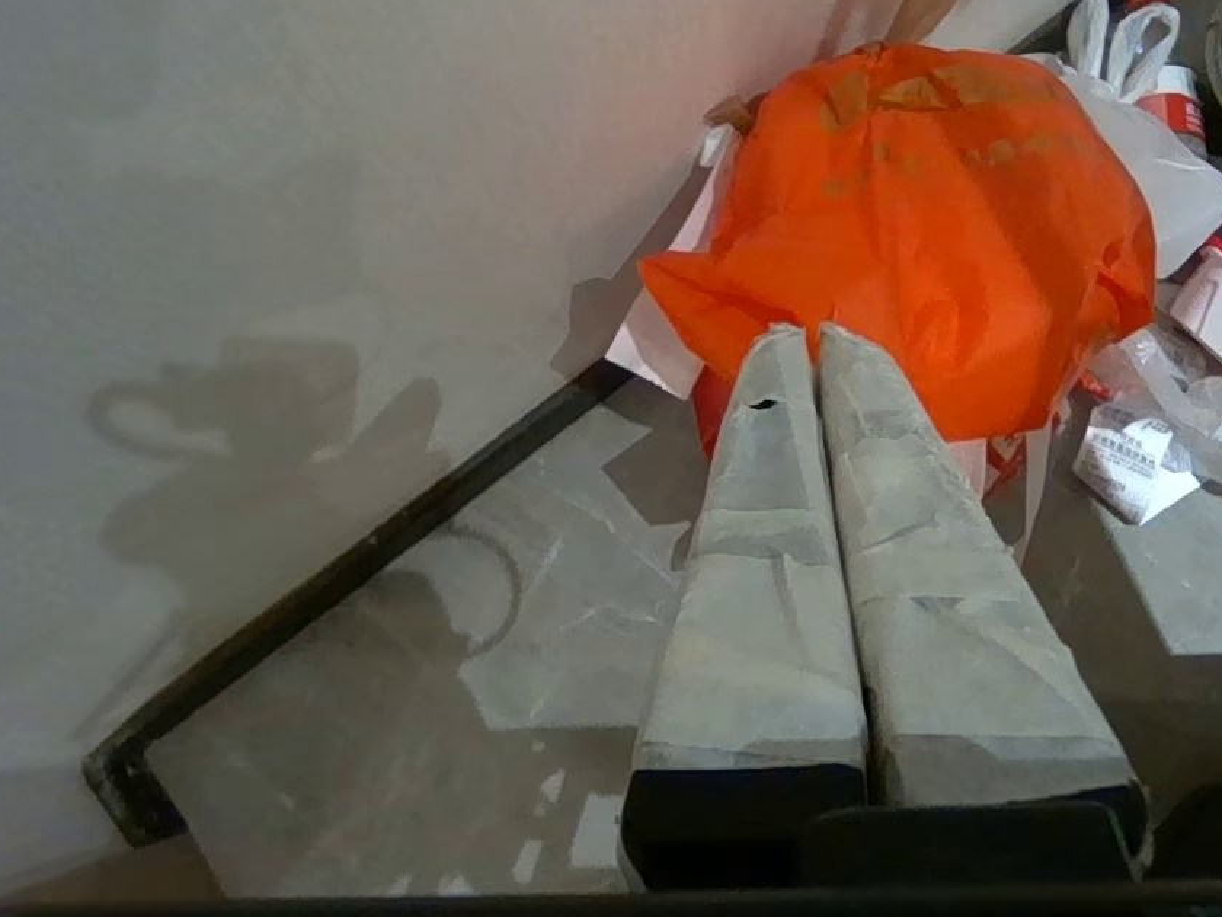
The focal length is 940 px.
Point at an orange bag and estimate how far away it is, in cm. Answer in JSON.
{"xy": [918, 217], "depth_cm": 41.8}
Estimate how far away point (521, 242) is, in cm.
46.6
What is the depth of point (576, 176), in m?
0.453
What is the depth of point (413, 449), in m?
0.586
